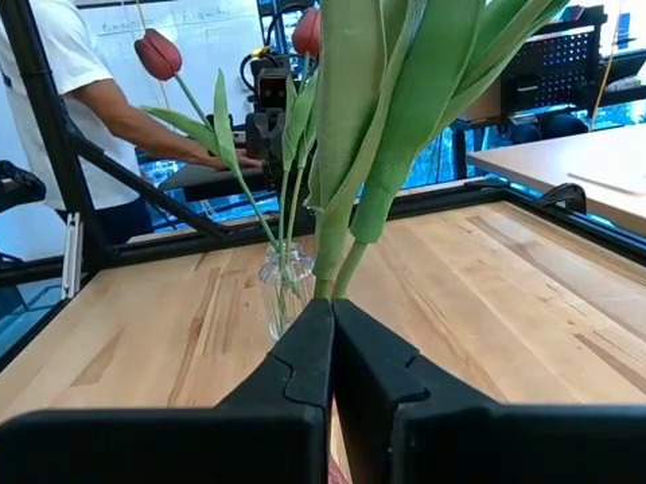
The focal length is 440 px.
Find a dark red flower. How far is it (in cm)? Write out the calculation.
Position in the image: (158, 53)
Endpoints: (145, 67), (170, 42)
Apparent size = √((170 − 145)² + (67 − 42)²) = 35 px
Actual size ≈ 3.3 cm
Depth = focal length × actual size / apparent size = 440 × 3.3 / 35 = 41.5 cm
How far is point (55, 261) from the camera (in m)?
0.81
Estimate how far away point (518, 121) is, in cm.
230.8
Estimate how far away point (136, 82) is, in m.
3.00
